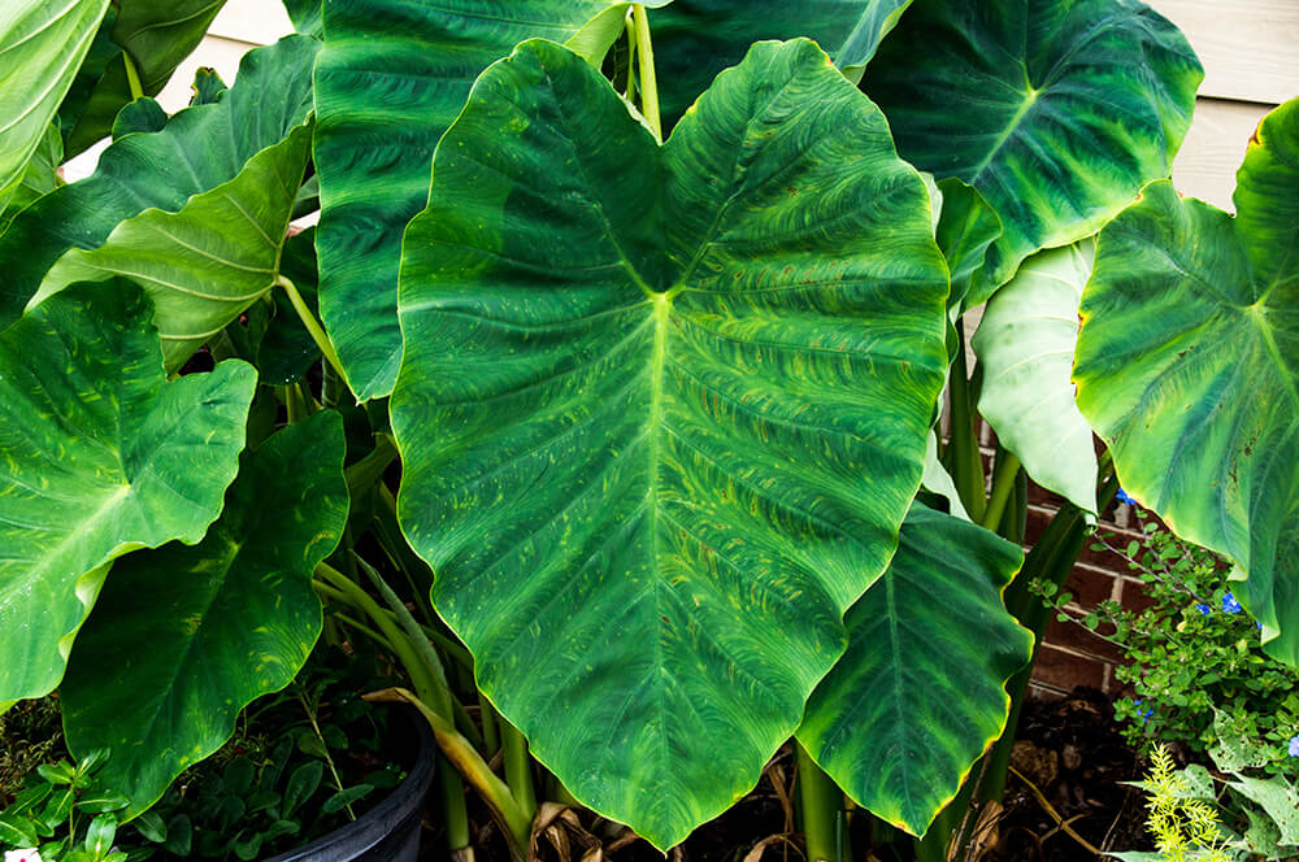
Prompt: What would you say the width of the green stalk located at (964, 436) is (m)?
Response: 0.03 meters

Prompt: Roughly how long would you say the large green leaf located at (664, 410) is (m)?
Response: 0.70 meters

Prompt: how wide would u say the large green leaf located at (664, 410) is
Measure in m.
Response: 0.47 meters

